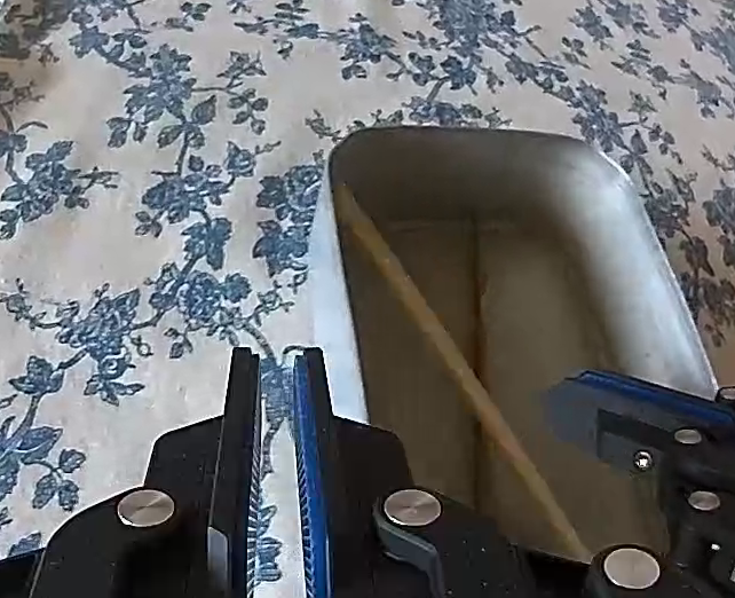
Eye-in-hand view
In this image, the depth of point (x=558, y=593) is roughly 79 millimeters.
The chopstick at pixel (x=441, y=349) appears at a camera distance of 260 millimeters.
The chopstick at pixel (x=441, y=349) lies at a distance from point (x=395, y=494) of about 174 millimeters.
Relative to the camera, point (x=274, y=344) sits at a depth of 251 millimeters.
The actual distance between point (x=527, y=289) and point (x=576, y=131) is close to 118 millimeters.
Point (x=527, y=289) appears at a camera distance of 289 millimeters.
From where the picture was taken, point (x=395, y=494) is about 88 millimeters away.
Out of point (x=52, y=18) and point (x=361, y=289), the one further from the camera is point (x=52, y=18).
